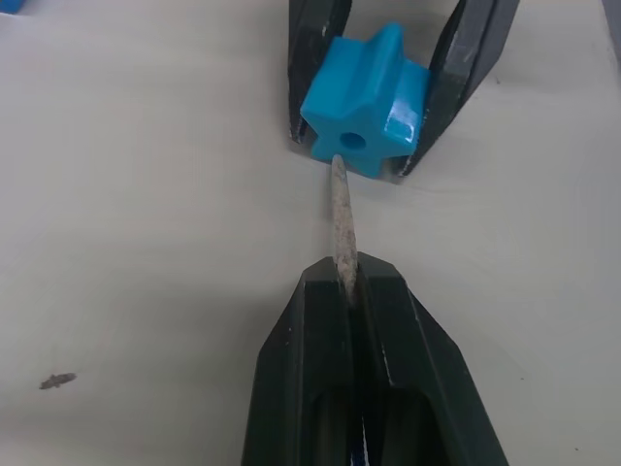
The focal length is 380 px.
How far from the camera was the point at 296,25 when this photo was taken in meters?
0.102

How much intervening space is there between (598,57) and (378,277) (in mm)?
127

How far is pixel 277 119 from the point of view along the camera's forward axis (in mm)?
121

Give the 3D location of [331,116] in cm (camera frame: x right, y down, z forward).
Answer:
(0.5, -3.0, 9.9)

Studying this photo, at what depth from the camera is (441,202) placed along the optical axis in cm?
11.4

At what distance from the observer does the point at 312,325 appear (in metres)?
0.063

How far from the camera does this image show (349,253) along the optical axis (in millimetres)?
86

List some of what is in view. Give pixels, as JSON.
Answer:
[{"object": "lace", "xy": [342, 222]}]

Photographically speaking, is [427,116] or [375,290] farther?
[427,116]

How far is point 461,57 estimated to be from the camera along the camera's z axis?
9.4 cm

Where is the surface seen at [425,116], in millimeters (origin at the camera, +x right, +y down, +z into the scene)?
(30, -31, 102)

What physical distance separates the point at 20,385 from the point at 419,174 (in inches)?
4.66

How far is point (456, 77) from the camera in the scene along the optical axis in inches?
3.76

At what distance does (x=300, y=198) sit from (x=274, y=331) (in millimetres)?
50

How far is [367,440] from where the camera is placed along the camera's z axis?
0.065m

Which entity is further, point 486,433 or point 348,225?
point 348,225

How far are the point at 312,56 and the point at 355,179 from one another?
0.036 metres
